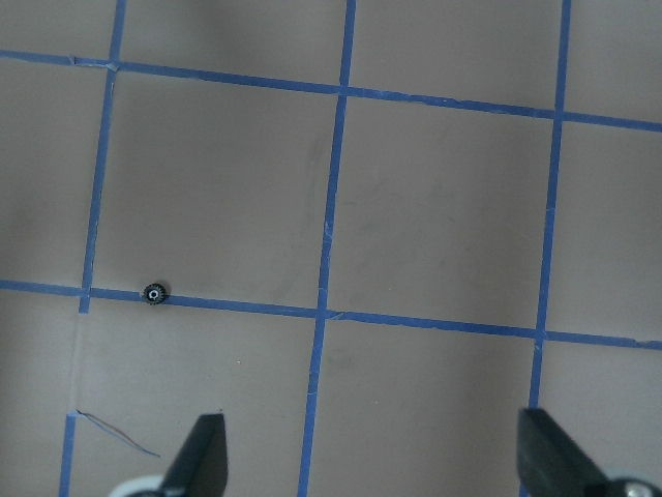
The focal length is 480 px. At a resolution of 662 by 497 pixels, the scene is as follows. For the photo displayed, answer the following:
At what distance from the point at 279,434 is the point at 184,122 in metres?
0.342

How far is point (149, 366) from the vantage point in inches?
19.70

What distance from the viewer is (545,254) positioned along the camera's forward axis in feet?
1.708

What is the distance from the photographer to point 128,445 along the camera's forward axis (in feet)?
1.635

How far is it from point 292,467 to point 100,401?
0.210 metres

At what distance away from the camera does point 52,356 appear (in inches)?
19.53

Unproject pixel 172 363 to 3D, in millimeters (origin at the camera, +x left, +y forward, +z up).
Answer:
(168, 502, -120)

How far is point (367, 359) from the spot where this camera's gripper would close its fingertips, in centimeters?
35.6

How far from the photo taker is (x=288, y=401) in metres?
0.506

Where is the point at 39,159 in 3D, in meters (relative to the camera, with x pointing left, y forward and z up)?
(0.305, 0.499, 0.092)

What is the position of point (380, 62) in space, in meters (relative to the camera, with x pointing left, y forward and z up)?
(-0.050, 0.516, 0.199)

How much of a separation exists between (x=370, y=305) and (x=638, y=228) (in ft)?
1.006

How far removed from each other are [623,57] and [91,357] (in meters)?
0.657

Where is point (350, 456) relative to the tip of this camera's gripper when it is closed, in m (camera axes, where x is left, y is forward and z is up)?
(-0.006, 0.348, -0.161)

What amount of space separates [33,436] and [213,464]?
0.477 meters

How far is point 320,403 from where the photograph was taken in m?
0.507

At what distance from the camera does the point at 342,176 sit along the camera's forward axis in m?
0.512

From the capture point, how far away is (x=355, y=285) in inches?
20.12

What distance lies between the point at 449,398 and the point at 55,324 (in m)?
0.420

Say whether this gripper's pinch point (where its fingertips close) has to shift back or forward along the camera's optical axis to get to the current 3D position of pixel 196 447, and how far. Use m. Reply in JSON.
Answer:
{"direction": "back", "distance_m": 0.037}

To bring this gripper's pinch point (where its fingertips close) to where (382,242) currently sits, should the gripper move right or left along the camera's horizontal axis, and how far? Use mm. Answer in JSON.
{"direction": "right", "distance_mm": 40}

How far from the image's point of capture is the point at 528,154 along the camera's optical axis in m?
0.521
